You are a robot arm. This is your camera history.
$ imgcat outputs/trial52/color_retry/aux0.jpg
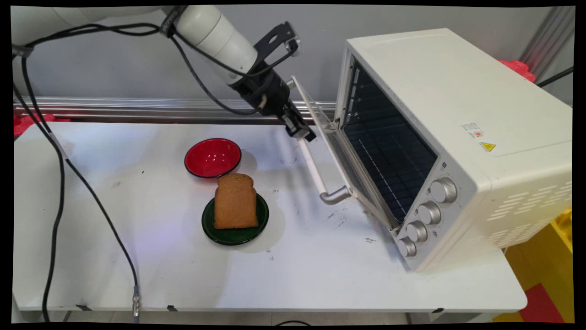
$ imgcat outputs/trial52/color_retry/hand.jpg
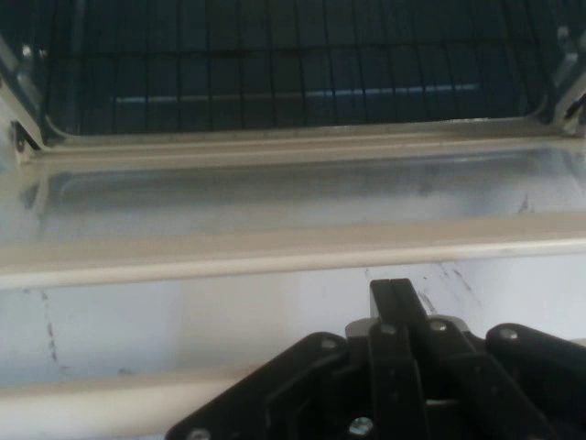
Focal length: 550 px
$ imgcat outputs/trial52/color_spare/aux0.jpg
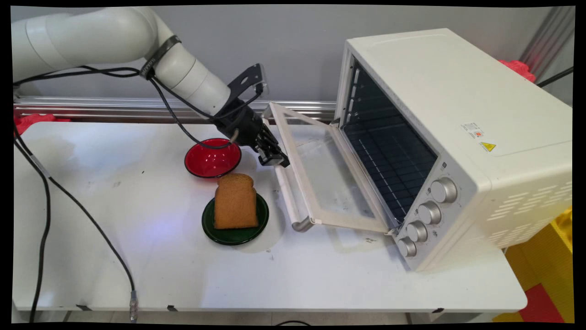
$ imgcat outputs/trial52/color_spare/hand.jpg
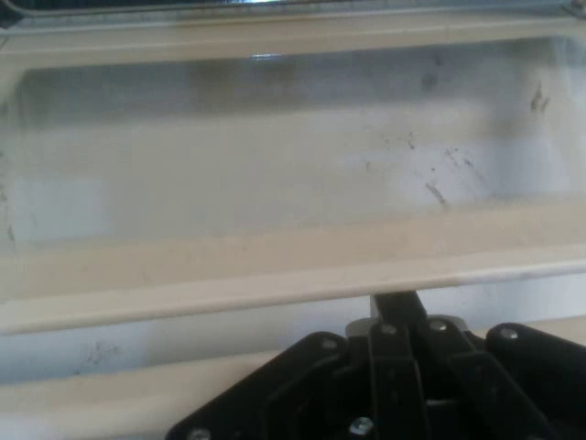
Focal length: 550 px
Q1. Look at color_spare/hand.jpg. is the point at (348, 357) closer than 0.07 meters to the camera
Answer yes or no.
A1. No.

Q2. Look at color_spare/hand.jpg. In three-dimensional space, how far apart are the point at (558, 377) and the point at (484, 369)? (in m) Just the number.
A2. 0.025

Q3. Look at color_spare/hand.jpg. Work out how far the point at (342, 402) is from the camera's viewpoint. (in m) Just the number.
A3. 0.130

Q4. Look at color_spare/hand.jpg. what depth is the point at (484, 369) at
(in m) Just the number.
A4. 0.111

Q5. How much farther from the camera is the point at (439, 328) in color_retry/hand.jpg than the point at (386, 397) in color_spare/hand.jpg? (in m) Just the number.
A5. 0.032

